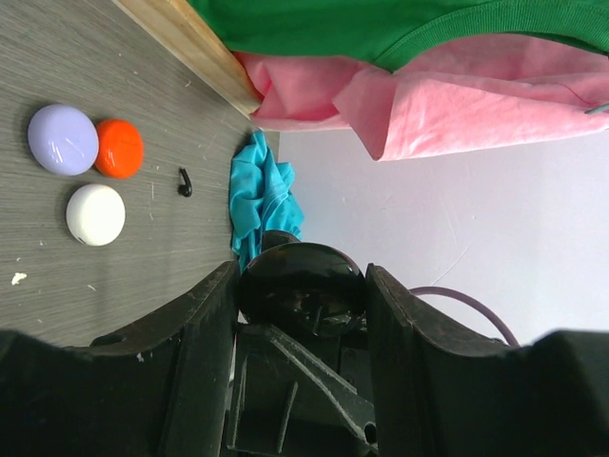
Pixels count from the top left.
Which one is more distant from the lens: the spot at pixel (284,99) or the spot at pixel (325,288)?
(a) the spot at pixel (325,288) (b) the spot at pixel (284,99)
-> b
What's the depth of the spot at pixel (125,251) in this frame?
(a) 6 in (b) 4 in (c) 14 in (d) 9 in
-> c
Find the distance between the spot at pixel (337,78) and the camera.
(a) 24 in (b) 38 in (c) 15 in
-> c
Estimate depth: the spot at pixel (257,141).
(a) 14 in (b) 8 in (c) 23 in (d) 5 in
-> c
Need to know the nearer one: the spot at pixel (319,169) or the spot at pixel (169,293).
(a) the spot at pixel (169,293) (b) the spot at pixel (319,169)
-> a
